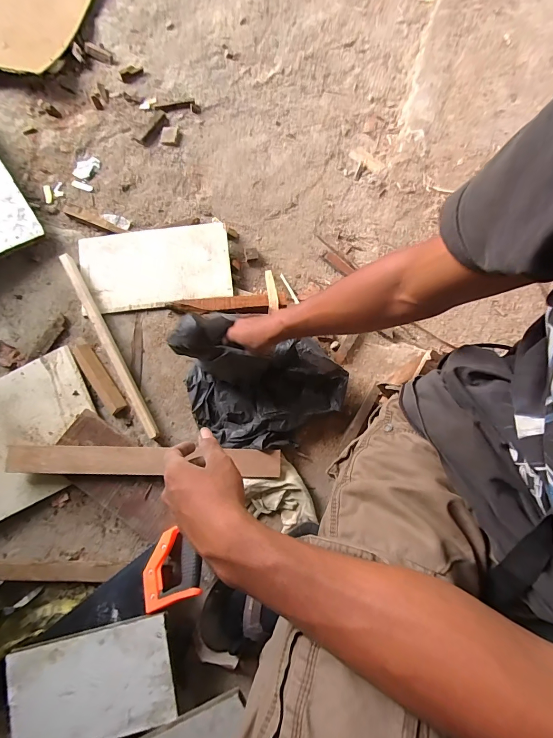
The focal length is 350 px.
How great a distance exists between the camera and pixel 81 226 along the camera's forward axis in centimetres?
84.0

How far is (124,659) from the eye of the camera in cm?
54.8

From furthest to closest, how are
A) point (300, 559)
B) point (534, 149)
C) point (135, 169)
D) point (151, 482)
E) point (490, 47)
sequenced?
1. point (490, 47)
2. point (135, 169)
3. point (151, 482)
4. point (300, 559)
5. point (534, 149)

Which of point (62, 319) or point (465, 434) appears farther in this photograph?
point (62, 319)

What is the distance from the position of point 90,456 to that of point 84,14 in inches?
49.68

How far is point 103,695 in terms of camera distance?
1.771 feet

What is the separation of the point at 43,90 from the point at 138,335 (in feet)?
2.60

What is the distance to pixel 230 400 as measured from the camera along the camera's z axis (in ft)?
2.28

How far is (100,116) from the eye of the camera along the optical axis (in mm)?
928

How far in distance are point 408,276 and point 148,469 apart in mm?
554

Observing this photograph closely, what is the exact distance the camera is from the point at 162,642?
0.56 meters

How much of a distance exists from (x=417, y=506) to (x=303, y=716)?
0.17 metres

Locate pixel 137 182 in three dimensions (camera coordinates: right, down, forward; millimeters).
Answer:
(-356, -478, 886)

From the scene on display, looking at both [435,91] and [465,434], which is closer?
[465,434]

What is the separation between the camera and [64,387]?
0.72 metres

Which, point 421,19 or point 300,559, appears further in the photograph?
point 421,19

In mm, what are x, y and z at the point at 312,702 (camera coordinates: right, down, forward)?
(25, 230, 240)

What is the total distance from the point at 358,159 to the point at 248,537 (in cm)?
98.3

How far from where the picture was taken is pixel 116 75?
949 millimetres

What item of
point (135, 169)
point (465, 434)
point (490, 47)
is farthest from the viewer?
point (490, 47)

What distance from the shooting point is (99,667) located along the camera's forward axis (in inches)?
21.48

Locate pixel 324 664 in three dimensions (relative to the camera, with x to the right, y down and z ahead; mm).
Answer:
(35, 215, 252)

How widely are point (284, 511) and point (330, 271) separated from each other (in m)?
0.55
